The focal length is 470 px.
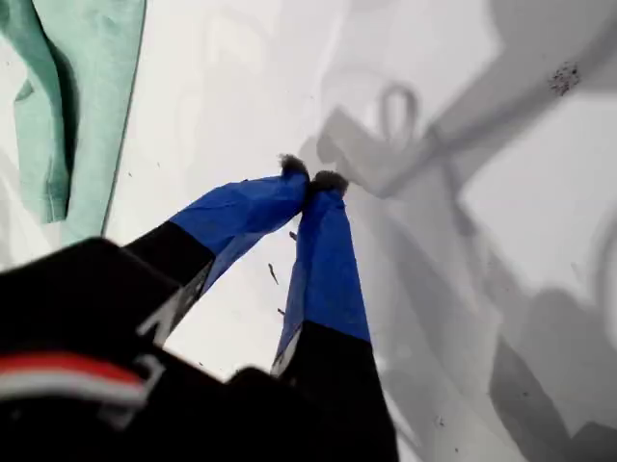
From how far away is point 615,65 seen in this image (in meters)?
0.10

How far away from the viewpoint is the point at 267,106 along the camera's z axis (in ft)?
0.54

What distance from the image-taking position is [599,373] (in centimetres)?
12.2

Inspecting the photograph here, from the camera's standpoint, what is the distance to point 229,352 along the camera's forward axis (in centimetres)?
22.3

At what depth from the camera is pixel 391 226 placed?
148 mm

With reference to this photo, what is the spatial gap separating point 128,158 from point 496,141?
185mm

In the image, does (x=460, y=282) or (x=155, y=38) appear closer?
(x=460, y=282)

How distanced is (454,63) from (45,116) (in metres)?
0.23

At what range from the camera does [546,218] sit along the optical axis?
117 millimetres

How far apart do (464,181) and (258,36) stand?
0.272ft

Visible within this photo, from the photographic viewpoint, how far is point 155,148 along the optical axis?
22.1cm

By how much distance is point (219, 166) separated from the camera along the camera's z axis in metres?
0.19

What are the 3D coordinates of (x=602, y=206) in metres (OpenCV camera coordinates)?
(0.067, -0.006, 0.109)

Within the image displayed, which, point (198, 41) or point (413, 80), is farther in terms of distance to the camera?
point (198, 41)

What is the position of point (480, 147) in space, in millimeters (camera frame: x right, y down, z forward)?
(45, -21, 122)

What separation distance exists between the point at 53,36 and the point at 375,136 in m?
0.19

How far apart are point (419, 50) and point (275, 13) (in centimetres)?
5.2

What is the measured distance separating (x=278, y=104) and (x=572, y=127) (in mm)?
90

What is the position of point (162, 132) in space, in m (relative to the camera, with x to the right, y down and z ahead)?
(-0.064, -0.044, 0.213)

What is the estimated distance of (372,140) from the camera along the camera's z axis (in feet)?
0.46

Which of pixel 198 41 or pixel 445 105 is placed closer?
pixel 445 105
